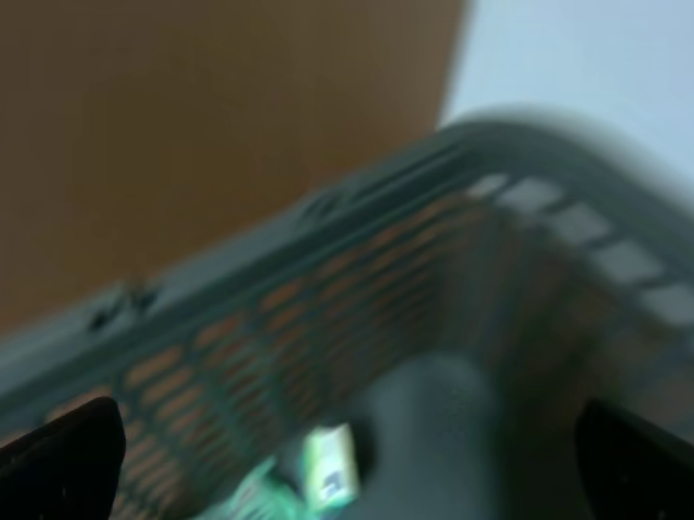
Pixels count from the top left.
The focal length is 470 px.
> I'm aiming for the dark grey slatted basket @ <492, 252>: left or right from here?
right
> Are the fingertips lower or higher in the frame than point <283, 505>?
higher
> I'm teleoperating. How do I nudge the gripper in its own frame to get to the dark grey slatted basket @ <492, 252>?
right 107 mm; down 73 mm; forward 239 mm
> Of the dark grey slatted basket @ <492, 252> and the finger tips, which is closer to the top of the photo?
the dark grey slatted basket @ <492, 252>
